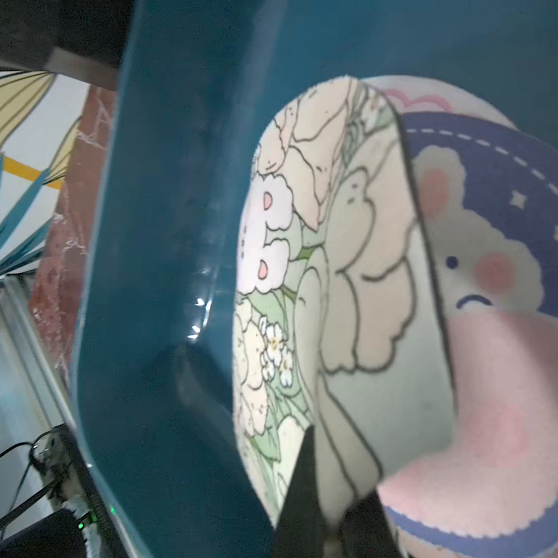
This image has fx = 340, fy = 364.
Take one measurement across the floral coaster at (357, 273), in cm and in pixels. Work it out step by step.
Actual size ≈ 11.8 cm
Edge pixels: (289, 102), (360, 500)
Size in the image = √((360 − 289)² + (500 − 102)²) = 404 px
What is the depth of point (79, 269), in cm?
34.9
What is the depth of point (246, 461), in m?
0.146
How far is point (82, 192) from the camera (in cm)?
34.6
